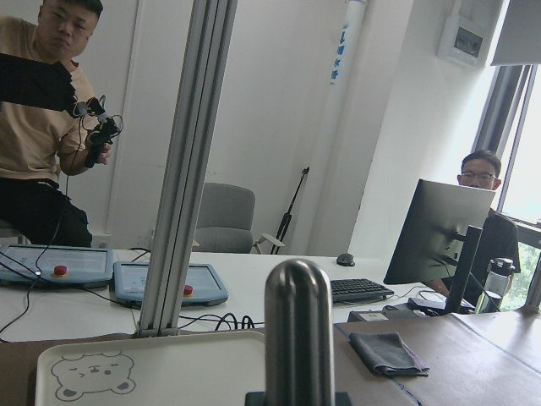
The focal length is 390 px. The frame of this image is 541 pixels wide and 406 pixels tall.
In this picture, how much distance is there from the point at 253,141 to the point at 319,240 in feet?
2.792

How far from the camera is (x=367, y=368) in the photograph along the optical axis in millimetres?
738

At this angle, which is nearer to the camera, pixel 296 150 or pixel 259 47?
pixel 259 47

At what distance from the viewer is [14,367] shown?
0.547 meters

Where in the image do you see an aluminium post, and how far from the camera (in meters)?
(190, 161), 0.625 meters

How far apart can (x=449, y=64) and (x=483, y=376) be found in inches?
89.06

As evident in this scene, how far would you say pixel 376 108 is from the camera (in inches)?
96.02

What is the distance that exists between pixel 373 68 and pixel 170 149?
7.086 feet

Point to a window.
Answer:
(521, 161)

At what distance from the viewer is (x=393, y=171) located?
2.560m

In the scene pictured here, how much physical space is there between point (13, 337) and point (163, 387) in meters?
0.414

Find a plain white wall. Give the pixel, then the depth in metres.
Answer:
(270,101), 2.812 metres

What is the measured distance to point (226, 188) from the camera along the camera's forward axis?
2256 mm

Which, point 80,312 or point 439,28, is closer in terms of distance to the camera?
point 80,312

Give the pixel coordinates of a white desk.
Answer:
(254, 284)

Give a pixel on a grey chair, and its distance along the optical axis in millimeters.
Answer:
[224,216], 2285 millimeters

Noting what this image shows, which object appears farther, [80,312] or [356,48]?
[356,48]

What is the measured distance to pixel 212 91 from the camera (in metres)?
0.612

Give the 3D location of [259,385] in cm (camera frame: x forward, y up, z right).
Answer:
(62.1, -28.4, -1.9)

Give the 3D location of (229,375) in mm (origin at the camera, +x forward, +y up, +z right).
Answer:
(629, -272, -66)

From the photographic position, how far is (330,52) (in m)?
2.915

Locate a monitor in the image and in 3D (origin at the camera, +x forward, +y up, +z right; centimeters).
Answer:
[427,233], at (117.4, -8.3, 46.7)

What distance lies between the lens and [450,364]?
2.689 ft
